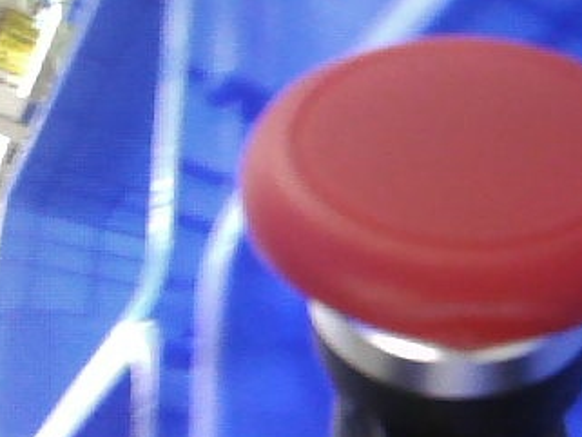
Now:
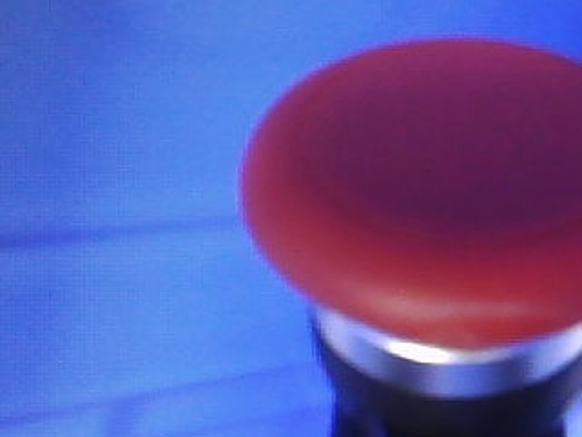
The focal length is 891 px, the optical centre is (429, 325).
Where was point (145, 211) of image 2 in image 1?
out of view
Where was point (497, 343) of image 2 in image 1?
moved
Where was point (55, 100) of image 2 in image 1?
out of view
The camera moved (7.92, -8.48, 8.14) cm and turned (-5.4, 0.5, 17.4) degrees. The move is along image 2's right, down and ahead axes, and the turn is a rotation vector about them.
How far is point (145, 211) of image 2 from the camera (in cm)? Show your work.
In image 1: out of view, so can't triangulate
Estimated depth ≈ 15.1 cm
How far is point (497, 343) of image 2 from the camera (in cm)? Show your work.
In image 1: it moved, so can't triangulate
Estimated depth ≈ 7.0 cm
